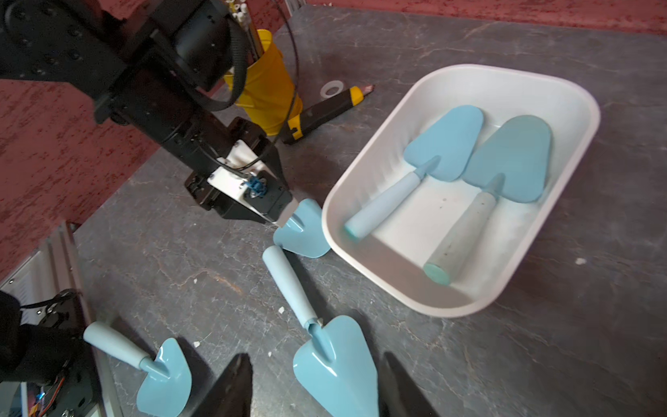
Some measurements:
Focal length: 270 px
camera-to-point at (x=151, y=70) distance = 21.1cm
farther target (the point at (x=366, y=59), the point at (x=427, y=100)) = the point at (x=366, y=59)
Euclidean the point at (x=151, y=70)–the point at (x=366, y=59) = 36.7cm
